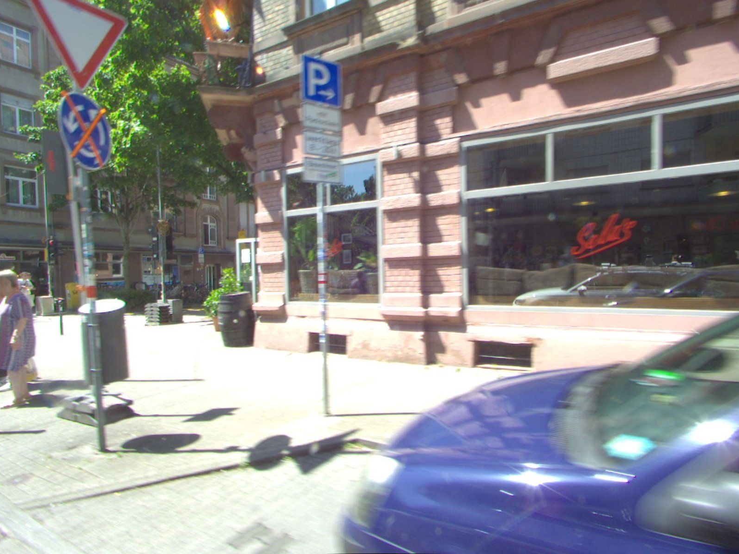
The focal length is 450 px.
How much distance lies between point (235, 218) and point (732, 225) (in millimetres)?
32447

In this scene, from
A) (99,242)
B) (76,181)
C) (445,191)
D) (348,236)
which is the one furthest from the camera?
(99,242)

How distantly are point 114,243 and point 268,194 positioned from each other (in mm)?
24054

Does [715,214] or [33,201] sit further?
[33,201]

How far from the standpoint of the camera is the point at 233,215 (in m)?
35.3

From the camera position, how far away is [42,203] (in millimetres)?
25056

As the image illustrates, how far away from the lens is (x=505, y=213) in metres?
10.6

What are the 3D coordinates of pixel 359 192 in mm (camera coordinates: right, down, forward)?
(-278, -2392, 13463)

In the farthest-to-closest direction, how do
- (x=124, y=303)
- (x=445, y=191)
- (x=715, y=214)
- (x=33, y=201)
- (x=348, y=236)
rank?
(x=33, y=201)
(x=124, y=303)
(x=348, y=236)
(x=715, y=214)
(x=445, y=191)

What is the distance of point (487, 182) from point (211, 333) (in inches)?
287

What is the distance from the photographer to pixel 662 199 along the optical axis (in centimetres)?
957

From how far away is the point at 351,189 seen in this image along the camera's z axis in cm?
1295

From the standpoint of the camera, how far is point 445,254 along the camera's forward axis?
21.2ft

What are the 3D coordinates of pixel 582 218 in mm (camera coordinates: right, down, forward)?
(4986, -1306, 10466)

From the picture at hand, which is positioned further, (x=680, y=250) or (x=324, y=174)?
(x=680, y=250)

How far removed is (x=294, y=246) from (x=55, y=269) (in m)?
23.3

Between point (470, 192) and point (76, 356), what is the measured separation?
735cm

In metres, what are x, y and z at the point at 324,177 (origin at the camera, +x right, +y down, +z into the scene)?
(-0.45, -0.97, 4.62)

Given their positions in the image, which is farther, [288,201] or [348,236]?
[348,236]

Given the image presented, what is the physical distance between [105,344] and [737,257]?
28.0ft

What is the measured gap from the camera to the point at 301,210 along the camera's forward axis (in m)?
7.82

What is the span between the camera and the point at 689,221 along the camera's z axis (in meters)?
9.17

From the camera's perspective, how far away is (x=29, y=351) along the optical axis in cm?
596
